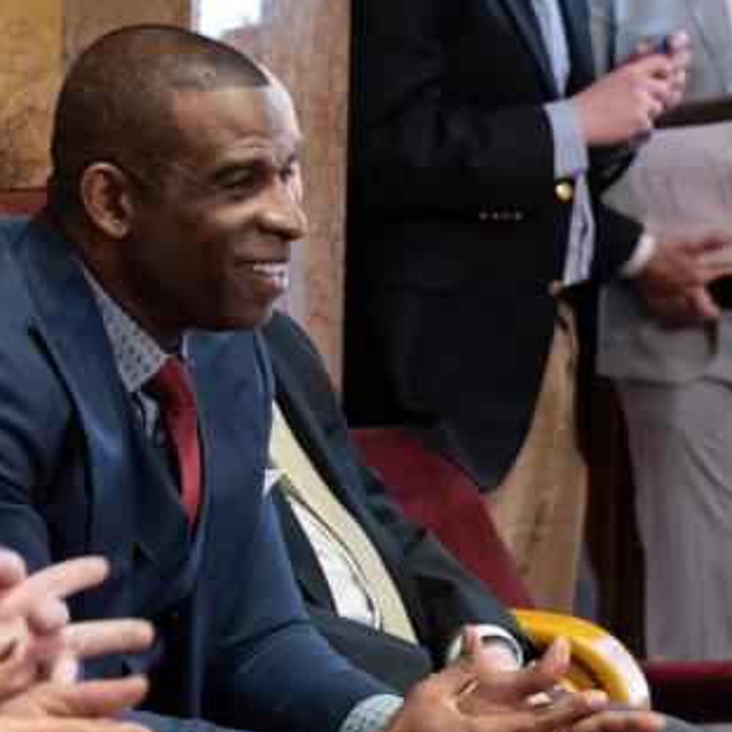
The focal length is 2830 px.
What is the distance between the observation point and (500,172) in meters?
4.16

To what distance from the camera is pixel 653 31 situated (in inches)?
188

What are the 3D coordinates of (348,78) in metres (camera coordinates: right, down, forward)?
(-0.03, -0.41, 4.07)

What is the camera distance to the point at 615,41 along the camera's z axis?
191 inches

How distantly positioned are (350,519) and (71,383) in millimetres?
665

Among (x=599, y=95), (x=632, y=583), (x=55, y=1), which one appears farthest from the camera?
(x=632, y=583)

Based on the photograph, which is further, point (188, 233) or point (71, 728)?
point (188, 233)

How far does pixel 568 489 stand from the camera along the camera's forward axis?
4621 mm

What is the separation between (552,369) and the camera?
4.47 metres

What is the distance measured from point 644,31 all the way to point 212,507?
2.15m

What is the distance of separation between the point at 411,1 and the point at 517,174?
0.98ft

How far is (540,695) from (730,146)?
2.02 m

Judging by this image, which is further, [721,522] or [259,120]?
[721,522]

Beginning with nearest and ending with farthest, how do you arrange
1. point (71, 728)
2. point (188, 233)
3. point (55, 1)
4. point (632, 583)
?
point (71, 728)
point (188, 233)
point (55, 1)
point (632, 583)

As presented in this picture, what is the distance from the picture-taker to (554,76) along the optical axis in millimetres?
4364

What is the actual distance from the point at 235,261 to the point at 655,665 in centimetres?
102

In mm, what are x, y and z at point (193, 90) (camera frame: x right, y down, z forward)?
(-175, -281, 2869)

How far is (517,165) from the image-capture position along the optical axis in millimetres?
4176

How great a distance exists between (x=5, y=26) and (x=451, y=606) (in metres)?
0.93

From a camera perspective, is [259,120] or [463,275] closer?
[259,120]

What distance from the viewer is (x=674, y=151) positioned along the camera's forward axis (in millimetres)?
4657

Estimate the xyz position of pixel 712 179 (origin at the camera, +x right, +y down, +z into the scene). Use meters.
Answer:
(0.57, -0.31, 4.64)

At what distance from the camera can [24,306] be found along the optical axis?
2769mm
